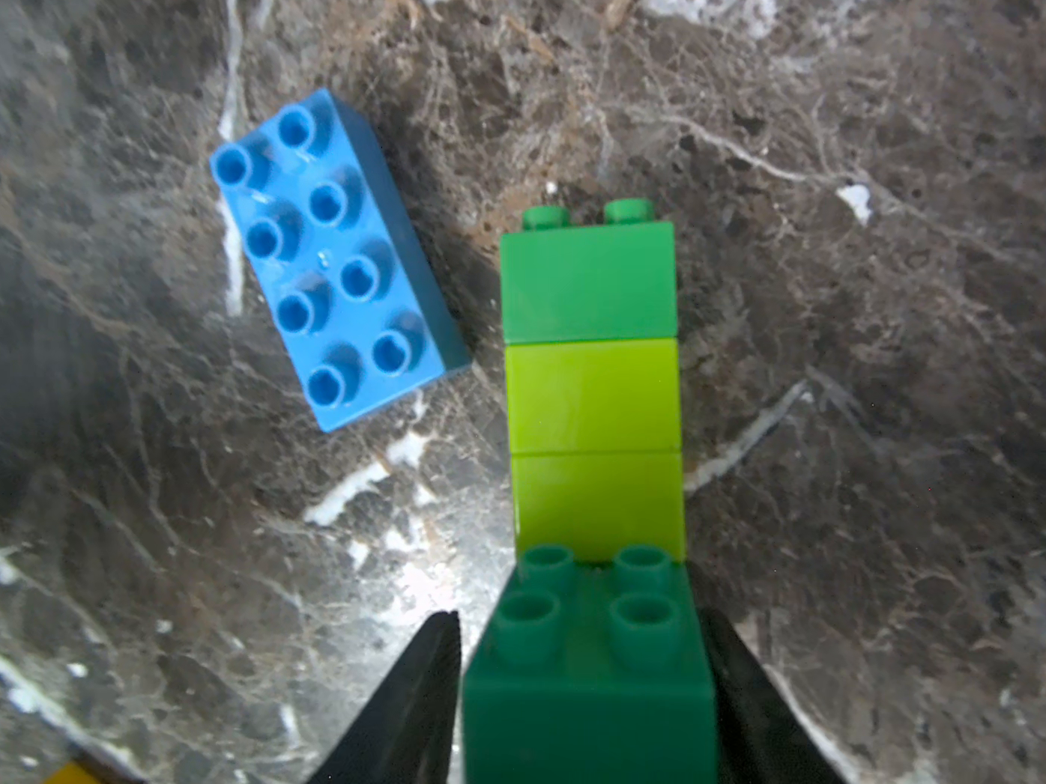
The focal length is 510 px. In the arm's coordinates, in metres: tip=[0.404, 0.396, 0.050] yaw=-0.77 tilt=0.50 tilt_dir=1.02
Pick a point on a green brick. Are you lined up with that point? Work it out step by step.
Green brick: at (590, 704)
Spot straight below the gripper: (568, 635)
Gap right in the image ≈ 0.007 m
Gap up in the image ≈ 0.009 m, ignoring height (the point only appears below the landing spot because of the viewpoint)
Image right, in the arm's axes = (cos(yaw), sin(yaw)) = (cos(-0.77), sin(-0.77)) = (0.718, -0.696)
Image up, in the arm's axes = (-sin(yaw), cos(yaw)) = (0.696, 0.718)
Move = gap right × image right + gap up × image up = 0.007 × (0.718, -0.696) + 0.009 × (0.696, 0.718) = (0.011, 0.002) m
Target = tip + move = (0.404, 0.396) + (0.011, 0.002) = (0.415, 0.398) m
Distance to move = √(0.011² + 0.002²) = 0.011 m
Lined up (within 0.02 m)? 0.011 < 0.02, so yes
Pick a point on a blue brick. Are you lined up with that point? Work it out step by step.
Blue brick: at (366, 326)
Spot straight below the gripper: (568, 635)
Gap right in the image ≈ -0.046 m
Gap up in the image ≈ 0.054 m
Image right, in the arm's axes = (cos(yaw), sin(yaw)) = (cos(-0.77), sin(-0.77)) = (0.718, -0.696)
Image up, in the arm's axes = (-sin(yaw), cos(yaw)) = (0.696, 0.718)
Move = gap right × image right + gap up × image up = -0.046 × (0.718, -0.696) + 0.054 × (0.696, 0.718) = (0.005, 0.071) m
Target = tip + move = (0.404, 0.396) + (0.005, 0.071) = (0.409, 0.467) m
Distance to move = √(0.005² + 0.071²) = 0.071 m
Lined up (within 0.02 m)? 0.071 ≥ 0.02, so no
